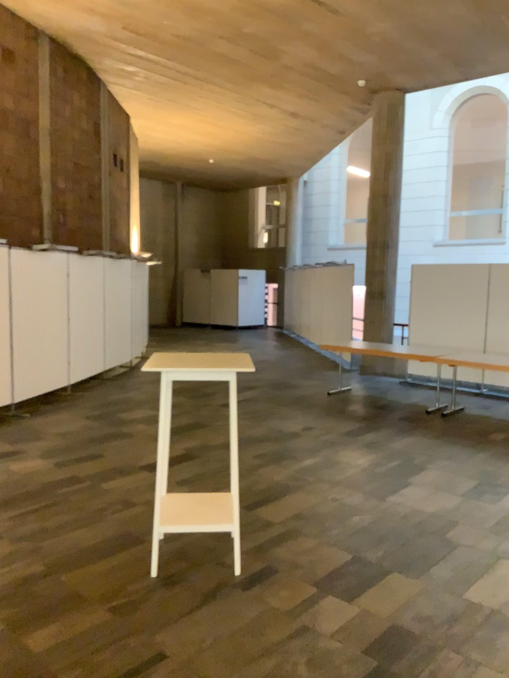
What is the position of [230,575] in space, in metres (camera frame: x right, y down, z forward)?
(-0.13, 1.34, 3.14)

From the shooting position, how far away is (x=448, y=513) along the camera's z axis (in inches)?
158

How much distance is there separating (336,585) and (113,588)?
3.89 ft

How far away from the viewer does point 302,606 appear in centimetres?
286

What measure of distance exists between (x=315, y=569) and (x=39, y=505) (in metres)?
2.01

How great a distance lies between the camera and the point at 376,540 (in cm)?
359

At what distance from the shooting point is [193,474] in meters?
4.53

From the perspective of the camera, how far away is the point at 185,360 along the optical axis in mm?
3191

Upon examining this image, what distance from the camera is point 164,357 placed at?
317 centimetres

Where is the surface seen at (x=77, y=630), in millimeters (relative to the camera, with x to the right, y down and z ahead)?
(-819, 1388, 2639)

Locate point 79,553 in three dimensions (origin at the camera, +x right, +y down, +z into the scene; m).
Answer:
(-1.03, 1.31, 3.35)

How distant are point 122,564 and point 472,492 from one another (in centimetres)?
270

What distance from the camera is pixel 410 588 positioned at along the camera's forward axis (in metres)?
3.06

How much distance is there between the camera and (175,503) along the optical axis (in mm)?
3385

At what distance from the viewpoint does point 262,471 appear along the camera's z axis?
4770 millimetres
